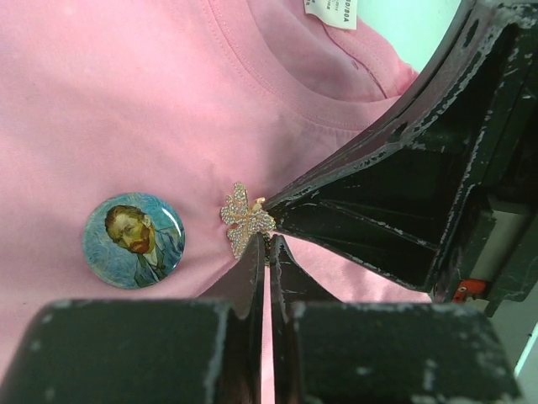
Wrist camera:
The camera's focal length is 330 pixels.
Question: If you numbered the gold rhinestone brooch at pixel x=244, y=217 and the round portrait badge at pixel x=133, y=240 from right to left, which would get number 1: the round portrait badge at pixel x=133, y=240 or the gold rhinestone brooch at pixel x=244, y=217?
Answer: the gold rhinestone brooch

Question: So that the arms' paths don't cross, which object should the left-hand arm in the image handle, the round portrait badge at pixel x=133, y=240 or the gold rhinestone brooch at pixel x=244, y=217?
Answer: the round portrait badge

